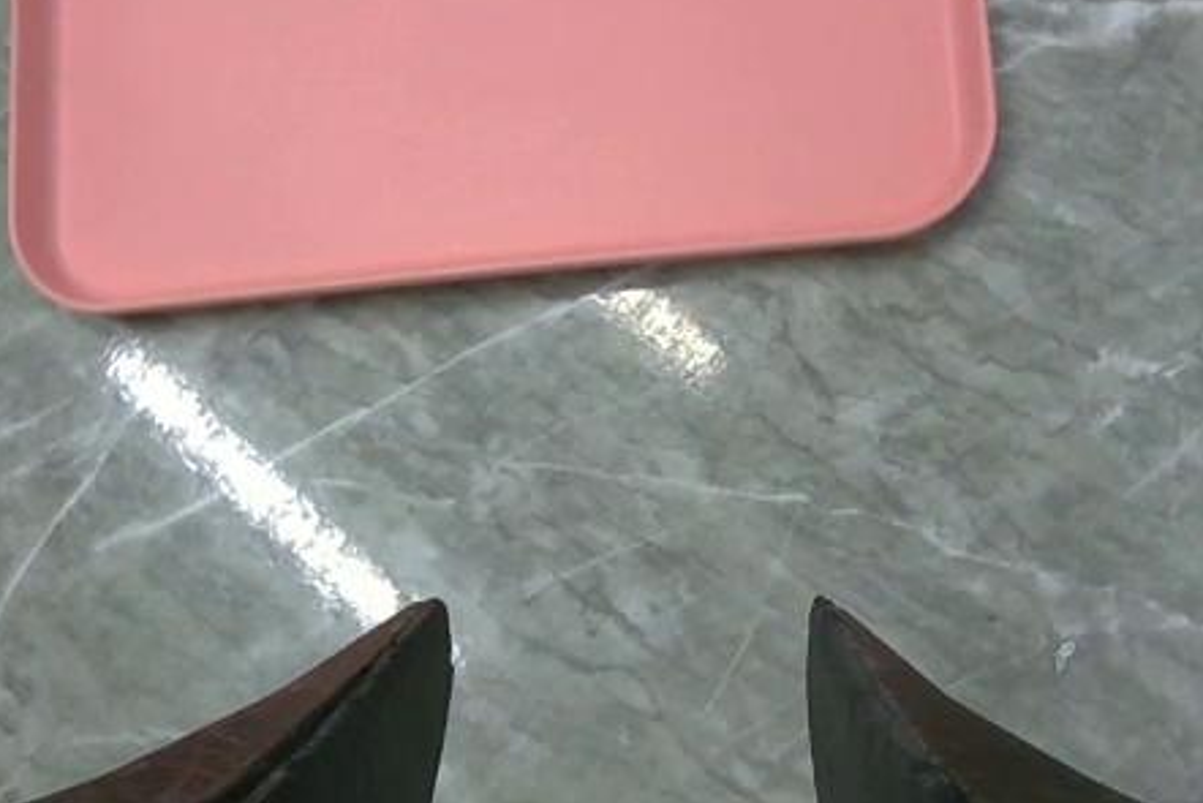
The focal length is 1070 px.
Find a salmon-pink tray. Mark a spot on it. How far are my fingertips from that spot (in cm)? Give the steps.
Where the fingertips would meet: at (622, 631), depth ≈ 14.9 cm
Salmon-pink tray: at (308, 69), depth ≈ 34.3 cm
Forward = object depth - fingertip depth = 34.3 - 14.9 = 19.4 cm
Right of the fingertips ≈ -10.8 cm
Down from the fingertips ≈ -15.7 cm
Straight-line distance = sqrt(forward^2 + right^2 + down^2) = sqrt(19.4^2 + (-10.8)^2 + (-15.7)^2) = 27.2 cm
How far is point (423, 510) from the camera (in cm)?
32.7
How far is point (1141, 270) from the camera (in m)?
0.31
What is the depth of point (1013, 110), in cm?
31.4
